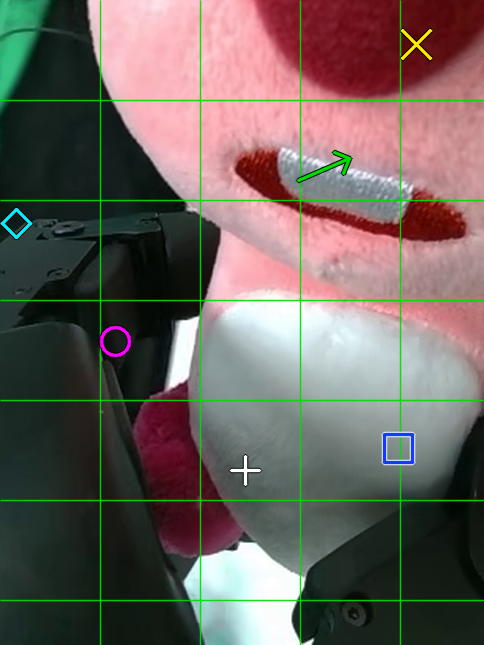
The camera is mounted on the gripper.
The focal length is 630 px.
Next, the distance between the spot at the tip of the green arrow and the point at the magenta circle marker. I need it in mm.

A string stretched from the spot at the tip of the green arrow to the point at the magenta circle marker would measure 75mm.

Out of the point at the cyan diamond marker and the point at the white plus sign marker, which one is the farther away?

Between the point at the cyan diamond marker and the point at the white plus sign marker, the object deeper in the scene is the point at the cyan diamond marker.

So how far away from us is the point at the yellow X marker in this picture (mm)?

From the lens, the point at the yellow X marker is about 63mm away.

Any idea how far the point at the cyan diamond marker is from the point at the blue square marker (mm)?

A string stretched from the point at the cyan diamond marker to the point at the blue square marker would measure 652mm.

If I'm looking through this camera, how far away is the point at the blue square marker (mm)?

The depth of the point at the blue square marker is 97mm.

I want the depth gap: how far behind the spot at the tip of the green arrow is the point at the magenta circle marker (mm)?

Depth-wise, the point at the magenta circle marker exceeds the spot at the tip of the green arrow by 59mm.

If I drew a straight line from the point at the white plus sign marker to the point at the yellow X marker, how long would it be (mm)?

The estimated distance from the point at the yellow X marker to the point at the white plus sign marker is 76mm.

